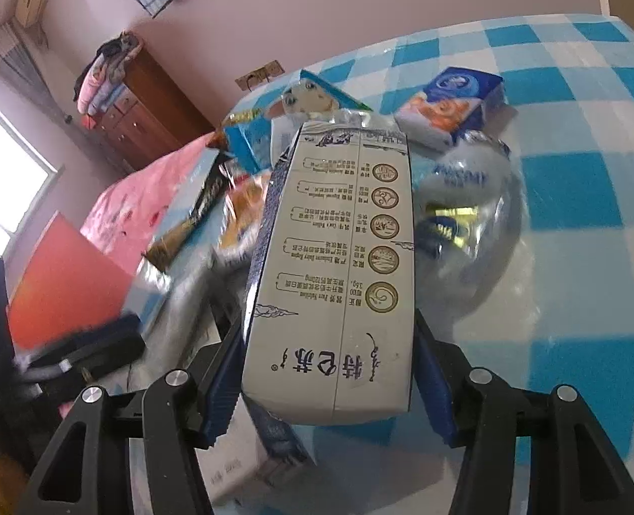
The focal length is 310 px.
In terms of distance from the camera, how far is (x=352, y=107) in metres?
0.23

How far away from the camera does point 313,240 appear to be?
0.11m

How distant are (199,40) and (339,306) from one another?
1954mm

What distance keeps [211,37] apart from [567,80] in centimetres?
183.2

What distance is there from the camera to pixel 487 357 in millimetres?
117

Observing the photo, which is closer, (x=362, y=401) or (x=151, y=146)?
(x=362, y=401)

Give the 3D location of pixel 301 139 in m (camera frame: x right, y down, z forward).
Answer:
(-0.008, -0.058, 0.144)

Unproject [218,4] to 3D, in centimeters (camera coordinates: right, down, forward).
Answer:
(-54.4, -130.2, 114.6)

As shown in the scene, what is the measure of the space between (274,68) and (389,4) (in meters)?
0.76

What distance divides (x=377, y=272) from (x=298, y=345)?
3.7cm

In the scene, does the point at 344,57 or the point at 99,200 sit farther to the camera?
the point at 99,200

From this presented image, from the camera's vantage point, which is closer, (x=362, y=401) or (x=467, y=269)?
(x=362, y=401)

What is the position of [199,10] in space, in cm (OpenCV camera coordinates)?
(-67.1, -132.4, 119.3)

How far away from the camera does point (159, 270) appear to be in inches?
12.15

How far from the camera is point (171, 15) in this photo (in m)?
1.24

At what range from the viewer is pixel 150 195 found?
0.82m

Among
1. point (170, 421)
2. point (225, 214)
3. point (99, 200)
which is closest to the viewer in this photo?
point (170, 421)

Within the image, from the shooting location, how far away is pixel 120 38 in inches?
50.88

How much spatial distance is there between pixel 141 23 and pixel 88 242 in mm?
1903

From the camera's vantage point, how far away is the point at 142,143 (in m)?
2.01

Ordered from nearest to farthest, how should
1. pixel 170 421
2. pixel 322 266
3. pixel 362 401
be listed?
1. pixel 170 421
2. pixel 362 401
3. pixel 322 266

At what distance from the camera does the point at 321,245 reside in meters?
0.11

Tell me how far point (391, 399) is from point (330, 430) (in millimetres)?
71
